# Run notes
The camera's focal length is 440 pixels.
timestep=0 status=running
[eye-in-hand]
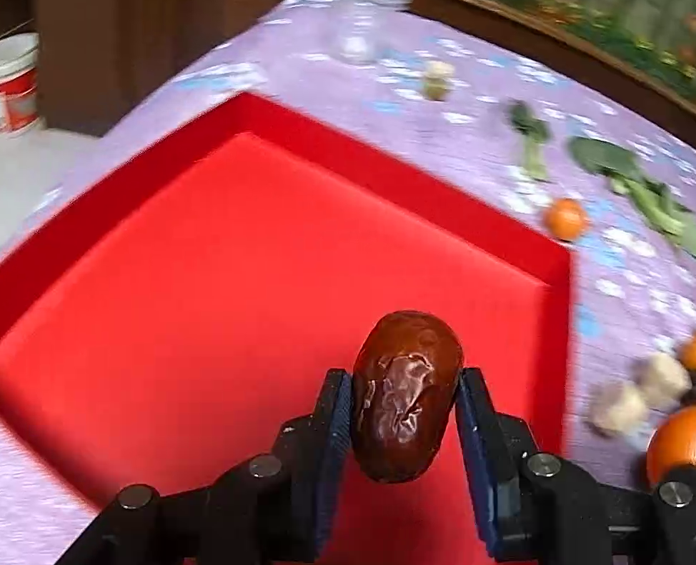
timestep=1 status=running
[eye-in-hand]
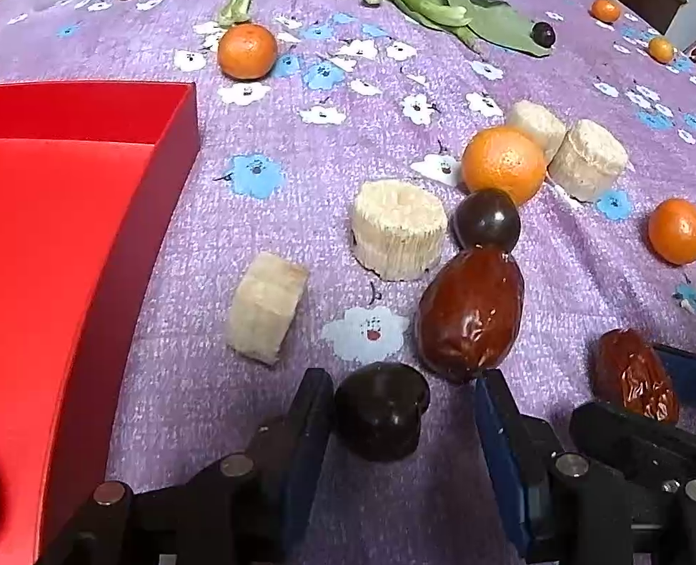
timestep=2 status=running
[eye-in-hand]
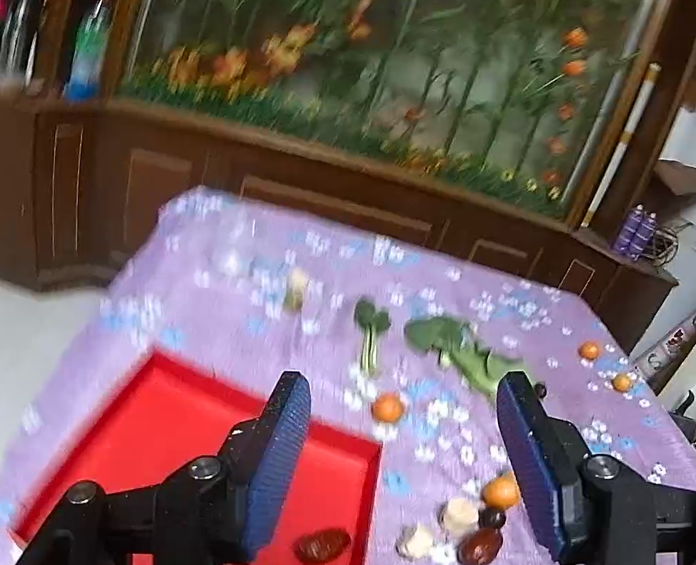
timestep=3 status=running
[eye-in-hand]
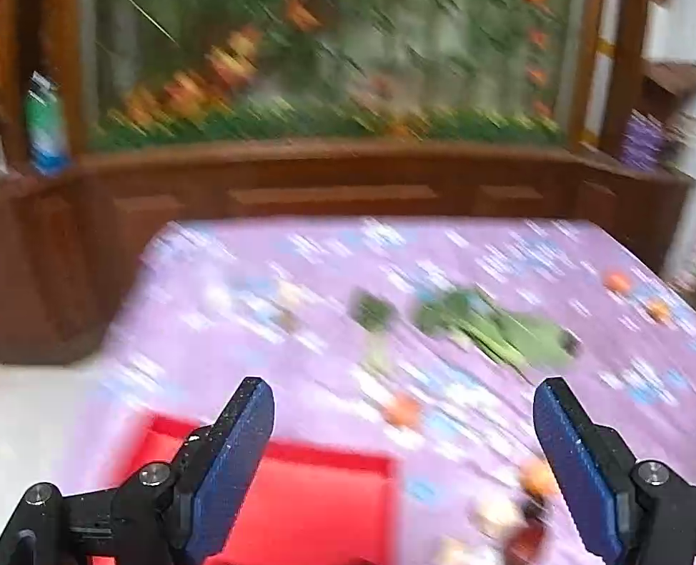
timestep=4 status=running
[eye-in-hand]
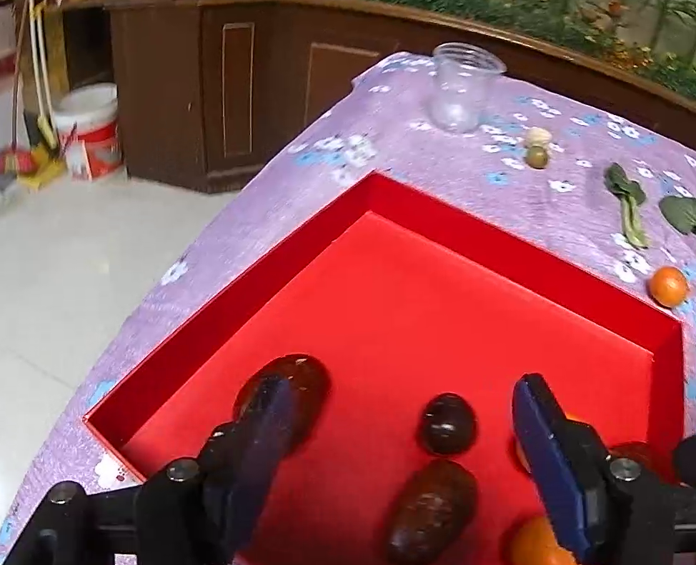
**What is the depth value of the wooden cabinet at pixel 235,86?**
53.1 inches

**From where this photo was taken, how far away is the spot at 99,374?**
8.1 inches

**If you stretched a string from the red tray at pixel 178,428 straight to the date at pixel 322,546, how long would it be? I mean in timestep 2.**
6.4 inches

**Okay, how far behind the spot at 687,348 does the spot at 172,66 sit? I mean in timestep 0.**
42.2 inches

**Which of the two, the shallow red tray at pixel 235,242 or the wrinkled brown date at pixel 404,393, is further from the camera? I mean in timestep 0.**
The shallow red tray

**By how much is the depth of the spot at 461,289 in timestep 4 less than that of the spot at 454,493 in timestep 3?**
3.2 inches

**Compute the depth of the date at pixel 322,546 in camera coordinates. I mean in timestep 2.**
11.3 inches

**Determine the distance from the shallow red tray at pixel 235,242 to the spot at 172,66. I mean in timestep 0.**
55.7 inches

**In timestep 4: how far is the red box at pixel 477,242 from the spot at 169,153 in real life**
59.2 inches

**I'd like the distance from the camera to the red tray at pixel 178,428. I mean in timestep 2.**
14.2 inches

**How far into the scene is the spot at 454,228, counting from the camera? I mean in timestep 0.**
10.4 inches

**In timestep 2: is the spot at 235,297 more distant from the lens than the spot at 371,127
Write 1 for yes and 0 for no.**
0

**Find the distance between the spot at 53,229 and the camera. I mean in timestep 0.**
6.3 inches

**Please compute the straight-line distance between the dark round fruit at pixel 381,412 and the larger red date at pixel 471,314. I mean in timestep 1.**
1.5 inches

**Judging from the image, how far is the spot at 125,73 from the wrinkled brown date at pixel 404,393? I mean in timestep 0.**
60.3 inches

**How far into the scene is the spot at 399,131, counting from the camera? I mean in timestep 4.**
17.1 inches

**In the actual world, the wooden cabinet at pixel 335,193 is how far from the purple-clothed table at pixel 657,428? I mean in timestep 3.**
46.6 inches

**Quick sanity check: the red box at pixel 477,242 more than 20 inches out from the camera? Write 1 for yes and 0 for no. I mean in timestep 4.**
0

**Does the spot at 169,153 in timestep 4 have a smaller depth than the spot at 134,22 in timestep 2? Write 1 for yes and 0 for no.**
0

